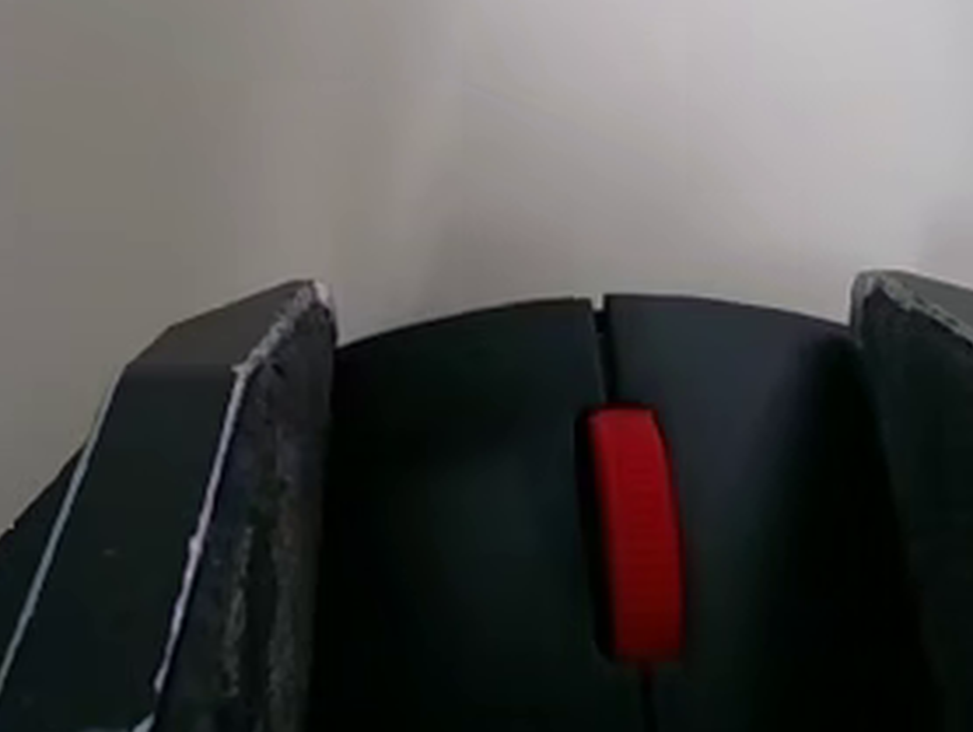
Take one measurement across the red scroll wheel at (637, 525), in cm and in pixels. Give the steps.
True span ~ 1.6 cm
Edge pixels: (624, 406), (653, 663)
Span in the image = sqrt((653 - 624)**2 + (663 - 406)**2) = 259 px
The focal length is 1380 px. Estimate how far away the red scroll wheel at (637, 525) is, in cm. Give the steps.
Distance = focal length * true span / span in the image = 1380 * 1.6 / 259 = 8.5 cm
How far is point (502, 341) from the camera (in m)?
0.094
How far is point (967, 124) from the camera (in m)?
0.116
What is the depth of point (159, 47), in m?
0.118
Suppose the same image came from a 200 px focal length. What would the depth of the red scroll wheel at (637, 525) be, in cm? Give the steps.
Distance = focal length * true span / span in the image = 200 * 1.6 / 259 = 1.2 cm
